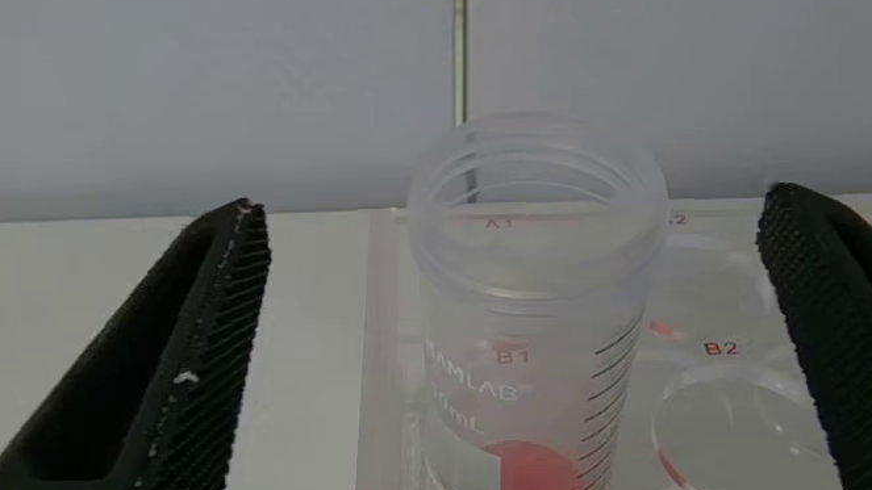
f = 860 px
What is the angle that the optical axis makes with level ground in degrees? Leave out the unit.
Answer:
40
